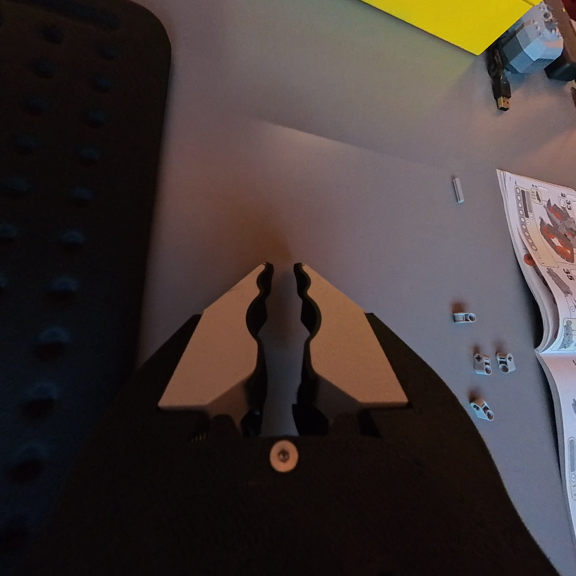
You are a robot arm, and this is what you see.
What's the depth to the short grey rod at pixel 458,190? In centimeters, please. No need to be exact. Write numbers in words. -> Twenty-two centimetres.
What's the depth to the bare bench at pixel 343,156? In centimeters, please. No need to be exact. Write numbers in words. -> Nineteen centimetres.
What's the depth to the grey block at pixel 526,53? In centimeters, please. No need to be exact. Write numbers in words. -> Twenty-seven centimetres.
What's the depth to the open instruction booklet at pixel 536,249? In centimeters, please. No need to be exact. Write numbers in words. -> Twenty-three centimetres.
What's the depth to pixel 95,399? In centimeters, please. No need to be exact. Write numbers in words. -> Ten centimetres.
